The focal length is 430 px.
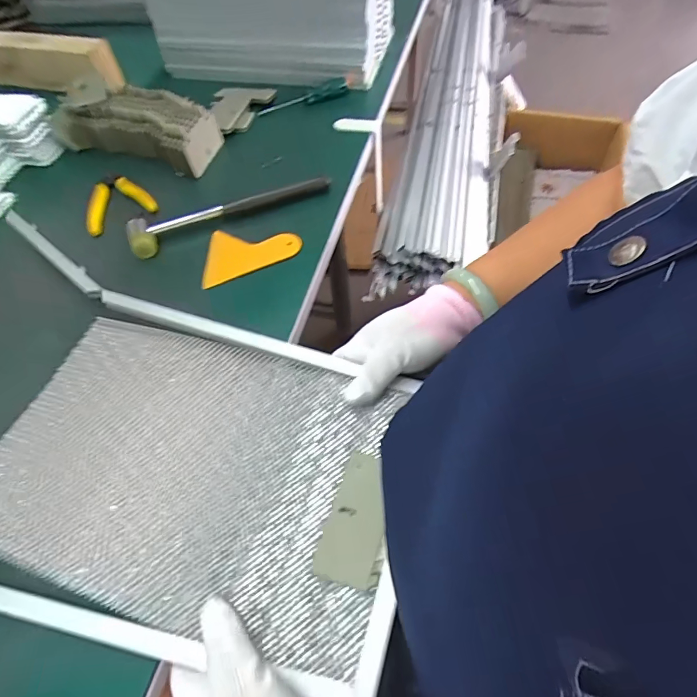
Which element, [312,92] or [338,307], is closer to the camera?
[312,92]

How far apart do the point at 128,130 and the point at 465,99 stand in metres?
0.595

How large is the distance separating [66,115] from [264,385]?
493mm

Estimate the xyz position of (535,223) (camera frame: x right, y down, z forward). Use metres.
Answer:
(0.158, -0.105, 0.360)

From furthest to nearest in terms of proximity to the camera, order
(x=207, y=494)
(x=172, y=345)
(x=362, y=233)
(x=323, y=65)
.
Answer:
(x=362, y=233) > (x=323, y=65) > (x=172, y=345) > (x=207, y=494)

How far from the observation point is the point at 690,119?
231mm

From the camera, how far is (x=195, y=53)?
0.689 metres

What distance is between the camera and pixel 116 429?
36.2 centimetres

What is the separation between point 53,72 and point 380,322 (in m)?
0.733

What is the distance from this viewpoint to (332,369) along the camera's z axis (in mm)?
351

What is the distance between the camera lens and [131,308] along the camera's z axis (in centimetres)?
40.1

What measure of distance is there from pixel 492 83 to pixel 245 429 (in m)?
0.978

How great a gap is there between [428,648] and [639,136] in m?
0.319

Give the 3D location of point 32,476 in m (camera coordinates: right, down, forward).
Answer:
(-0.248, 0.100, 0.335)

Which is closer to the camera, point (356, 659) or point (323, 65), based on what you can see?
point (356, 659)

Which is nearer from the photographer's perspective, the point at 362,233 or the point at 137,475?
the point at 137,475

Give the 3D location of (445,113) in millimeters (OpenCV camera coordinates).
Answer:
(178, -433, 787)

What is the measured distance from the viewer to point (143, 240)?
0.467 meters

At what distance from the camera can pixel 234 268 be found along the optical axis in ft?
1.629

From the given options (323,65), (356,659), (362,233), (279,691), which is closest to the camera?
(279,691)

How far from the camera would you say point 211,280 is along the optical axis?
504 mm

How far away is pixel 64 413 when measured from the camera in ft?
1.207

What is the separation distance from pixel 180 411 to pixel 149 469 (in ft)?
0.171
